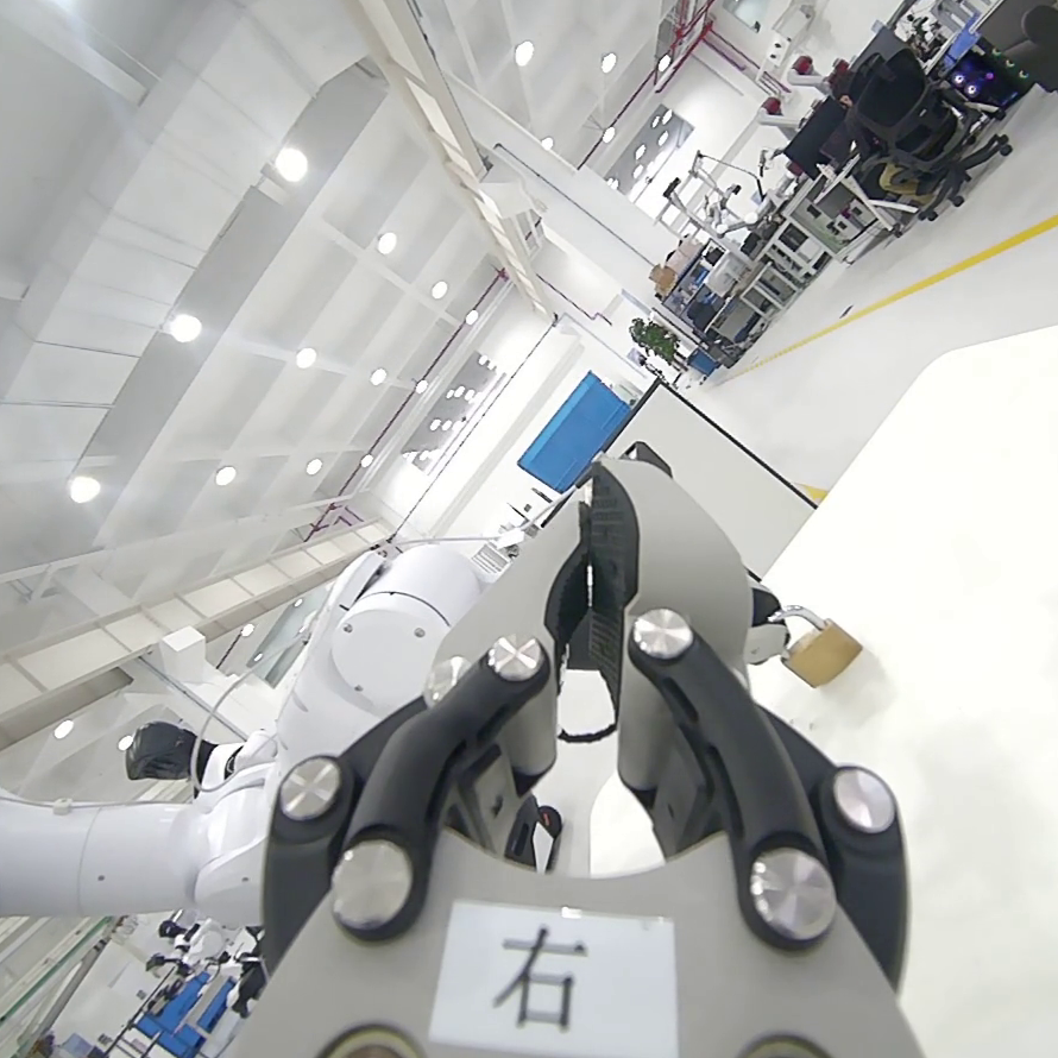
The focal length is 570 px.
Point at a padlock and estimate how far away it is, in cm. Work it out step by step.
Position in the image: (825, 648)
Edges: (791, 670), (829, 620)
Apparent size = sqrt((829 - 791)^2 + (670 - 620)^2) = 63 px
Physical size: about 4.1 cm
Depth = focal length * physical size / apparent size = 570 * 4.1 / 63 = 37.1 cm
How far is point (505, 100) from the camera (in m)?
5.292
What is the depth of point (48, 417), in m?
3.575
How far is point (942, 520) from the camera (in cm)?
38.2
